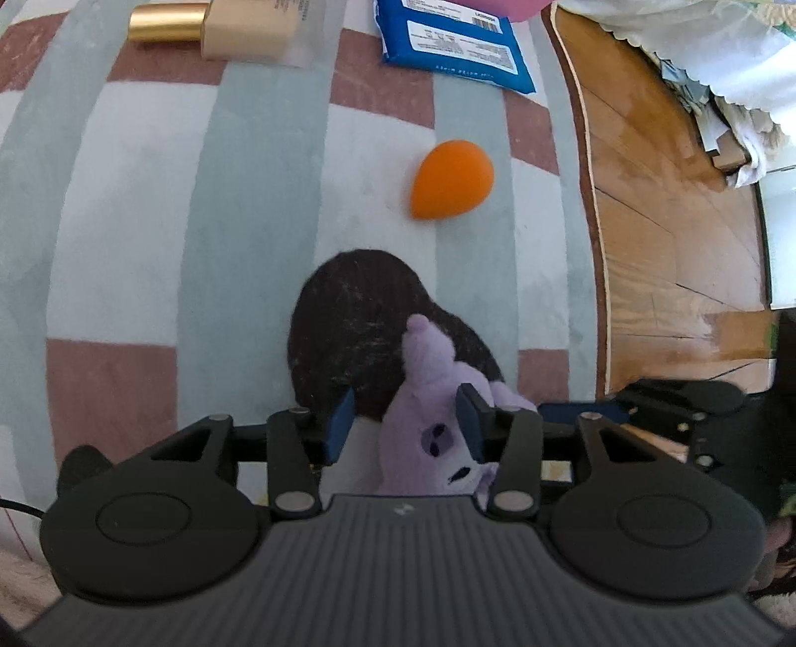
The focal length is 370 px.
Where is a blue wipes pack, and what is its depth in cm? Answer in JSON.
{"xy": [452, 45], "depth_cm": 20.0}
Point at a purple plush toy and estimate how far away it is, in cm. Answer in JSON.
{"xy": [438, 398], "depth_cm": 14.3}
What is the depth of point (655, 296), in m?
0.330
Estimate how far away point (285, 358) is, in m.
0.157
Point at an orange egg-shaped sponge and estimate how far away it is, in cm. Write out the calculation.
Pixel: (450, 179)
Edges: (412, 180), (494, 180)
Size in pixels = 494 − 412 = 82 px
True size ≈ 4.1 cm
Distance = focal length × true size ÷ size in pixels = 370 × 4.1 ÷ 82 = 18.5 cm
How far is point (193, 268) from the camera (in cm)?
14.2
